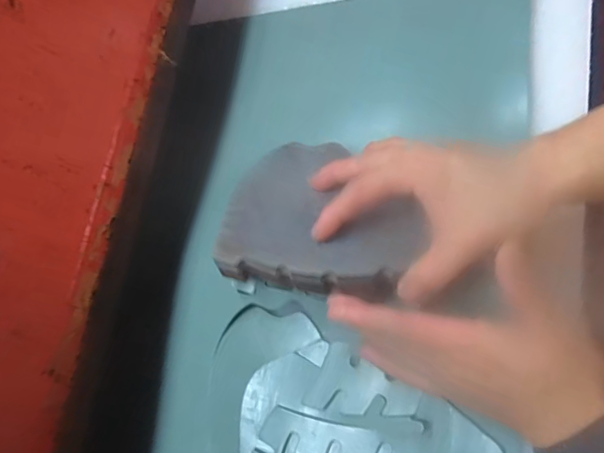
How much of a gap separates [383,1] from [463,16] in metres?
0.07

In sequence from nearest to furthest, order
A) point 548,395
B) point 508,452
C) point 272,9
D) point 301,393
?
point 548,395 → point 508,452 → point 301,393 → point 272,9

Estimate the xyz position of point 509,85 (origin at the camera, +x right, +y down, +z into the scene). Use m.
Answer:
(0.166, -0.113, 0.380)

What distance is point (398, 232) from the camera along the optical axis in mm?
283

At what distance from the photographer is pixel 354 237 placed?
0.29 metres

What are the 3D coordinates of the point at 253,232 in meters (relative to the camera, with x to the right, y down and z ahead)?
(-0.032, 0.004, 0.314)

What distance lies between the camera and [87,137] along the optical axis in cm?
33.1

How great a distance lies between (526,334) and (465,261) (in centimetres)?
4.5

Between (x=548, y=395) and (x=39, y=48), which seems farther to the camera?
(x=39, y=48)

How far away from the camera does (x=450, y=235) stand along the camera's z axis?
0.25m

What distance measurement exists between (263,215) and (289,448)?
157 millimetres

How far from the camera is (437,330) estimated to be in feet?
0.80

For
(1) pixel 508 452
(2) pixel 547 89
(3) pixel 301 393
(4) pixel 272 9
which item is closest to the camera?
(1) pixel 508 452

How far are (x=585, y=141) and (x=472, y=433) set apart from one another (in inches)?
6.93

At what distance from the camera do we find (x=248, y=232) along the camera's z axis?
315mm

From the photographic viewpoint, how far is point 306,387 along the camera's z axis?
0.33 m

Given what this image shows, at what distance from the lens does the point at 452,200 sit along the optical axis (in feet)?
0.81

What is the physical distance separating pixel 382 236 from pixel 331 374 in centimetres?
10.5

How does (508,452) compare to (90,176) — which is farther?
(90,176)

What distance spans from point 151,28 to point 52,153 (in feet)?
0.47

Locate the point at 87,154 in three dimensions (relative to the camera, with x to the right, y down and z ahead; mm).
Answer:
(-150, -50, 330)

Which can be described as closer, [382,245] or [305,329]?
[382,245]

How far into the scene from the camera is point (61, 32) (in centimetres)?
31.2
